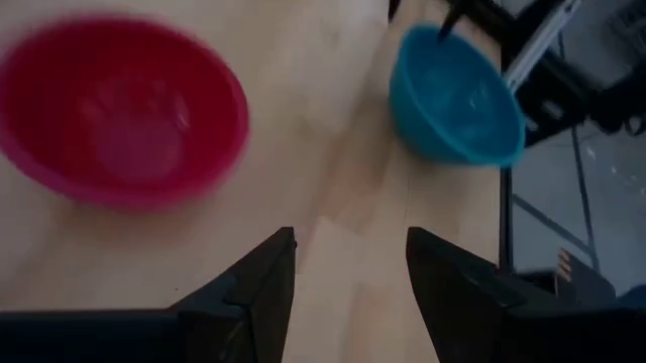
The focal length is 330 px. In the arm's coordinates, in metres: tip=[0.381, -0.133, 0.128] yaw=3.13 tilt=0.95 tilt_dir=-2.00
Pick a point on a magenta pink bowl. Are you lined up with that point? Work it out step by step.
Magenta pink bowl: at (120, 111)
Where the gripper would land if it went straight down: (242, 297)
Error right in the picture ≈ -0.096 m
Error up in the picture ≈ 0.103 m
Picture right, in the arm's axes = (cos(yaw), sin(yaw)) = (cos(3.13), sin(3.13)) = (-1.000, 0.012)
Picture up, in the arm's axes = (-sin(yaw), cos(yaw)) = (-0.012, -1.000)
Move = error right * picture right + error up * picture up = -0.096 * (-1.000, 0.012) + 0.103 * (-0.012, -1.000) = (0.095, -0.104) m
New position = tip + move = (0.381, -0.133) + (0.095, -0.104) = (0.476, -0.237) m
Length of the move = sqrt(0.095^2 + (-0.104)^2) = 0.141 m
Lined up (within 0.02 m)? 0.141 >= 0.02, so no
